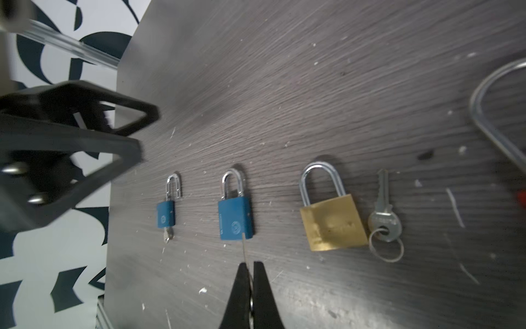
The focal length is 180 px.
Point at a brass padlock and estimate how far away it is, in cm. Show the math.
Position in the image: (331, 226)
Endpoints: (300, 214), (352, 199)
Span in pixels = √((352 − 300)² + (214 − 199)²) = 54 px
Real span ≈ 3.4 cm
Depth = focal length × real span ÷ span in pixels = 180 × 3.4 ÷ 54 = 11.3 cm
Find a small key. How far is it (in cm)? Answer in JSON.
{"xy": [167, 236], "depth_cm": 26.8}
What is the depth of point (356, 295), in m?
0.109
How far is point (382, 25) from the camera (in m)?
0.111
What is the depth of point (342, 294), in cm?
11.4
